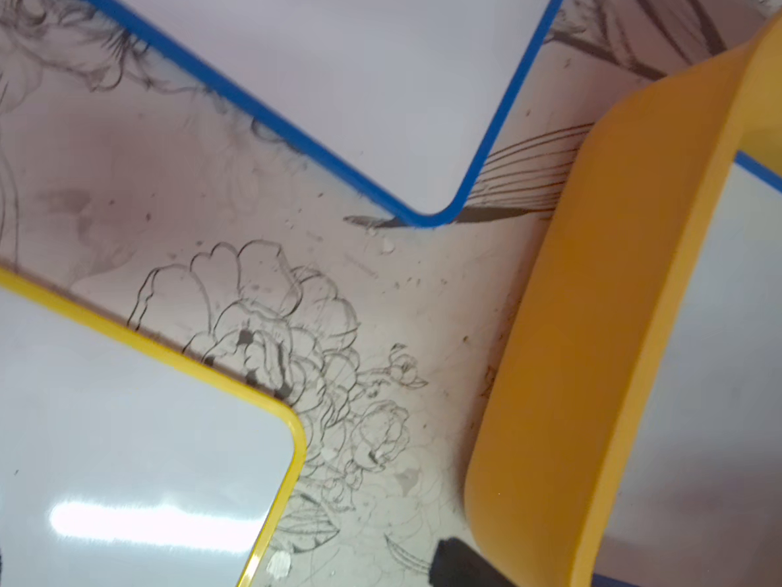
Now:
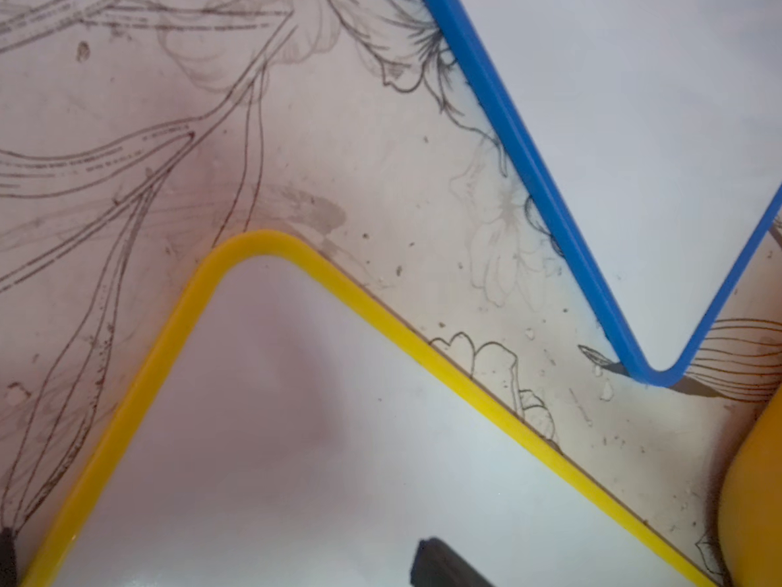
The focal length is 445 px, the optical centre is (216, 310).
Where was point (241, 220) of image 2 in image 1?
[12, 226]
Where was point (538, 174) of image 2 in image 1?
[247, 101]
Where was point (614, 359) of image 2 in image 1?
[387, 217]
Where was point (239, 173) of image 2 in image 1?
out of view
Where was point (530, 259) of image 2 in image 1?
[271, 167]
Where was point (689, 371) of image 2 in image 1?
[481, 202]
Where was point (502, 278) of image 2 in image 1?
[247, 191]
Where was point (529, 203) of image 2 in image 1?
[255, 124]
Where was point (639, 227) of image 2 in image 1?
[376, 102]
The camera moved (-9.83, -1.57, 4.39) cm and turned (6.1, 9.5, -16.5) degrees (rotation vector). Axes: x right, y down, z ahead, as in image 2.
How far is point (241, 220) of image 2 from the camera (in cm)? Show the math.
Match in image 1: (12, 226)
Lens distortion: small
Without the rotation = (12, 226) rotated by (-6.1, -9.5, 16.5) degrees = (-50, 200)
Shift in x = -50 − 241 = -291 px
Pixels from centre = -50 − 216 = -266 px
Depth = (focal length × move right − pixels from centre × move ahead) ÷ shift = (445 × (-9.83) − (-266) × 4.39) ÷ (-291) = (-4374.35 − (-1167.74)) ÷ (-291) = -3206.61 ÷ (-291) = 11.0 cm
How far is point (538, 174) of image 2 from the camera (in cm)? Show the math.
Match in image 1: (247, 101)
Lens distortion: small, but non-square pixels can throw off triangulation
Depth ≈ 13.7 cm
